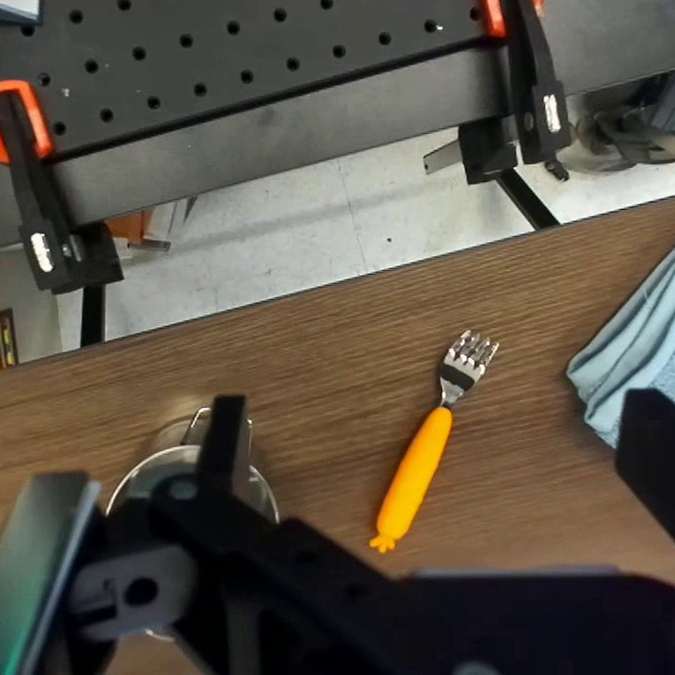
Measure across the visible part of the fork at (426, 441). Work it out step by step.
Physical span ~ 15.7 cm
Edge pixels: (374, 548), (479, 334)
Apparent span = sqrt((479 - 374)**2 + (548 - 334)**2) = 238 px
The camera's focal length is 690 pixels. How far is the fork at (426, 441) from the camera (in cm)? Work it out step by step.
Distance from the camera = focal length * physical span / apparent span = 690 * 15.7 / 238 = 45.5 cm
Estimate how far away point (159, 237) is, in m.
1.109
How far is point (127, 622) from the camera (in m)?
0.100
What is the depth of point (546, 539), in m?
0.468
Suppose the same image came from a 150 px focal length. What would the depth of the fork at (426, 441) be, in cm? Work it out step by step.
Distance from the camera = focal length * physical span / apparent span = 150 * 15.7 / 238 = 9.9 cm
